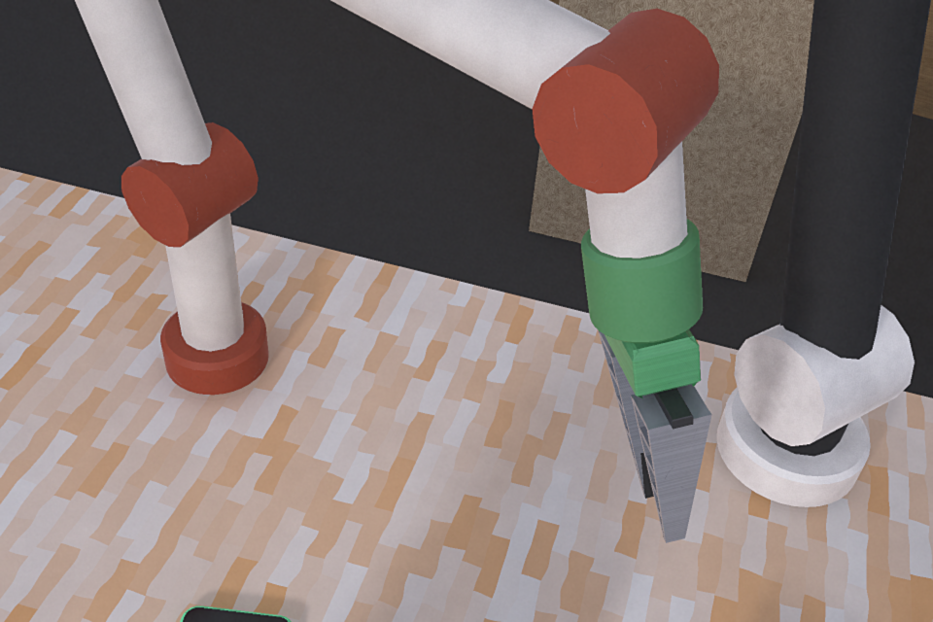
In this picture, how far from the camera is point x=819, y=77? Answer: 58.8cm.
Okay, point x=845, y=190 versus point x=875, y=427: which one's closer to the camera? Answer: Point x=845, y=190.
How much distance separates the camera from point x=340, y=395? Answer: 78.6cm.
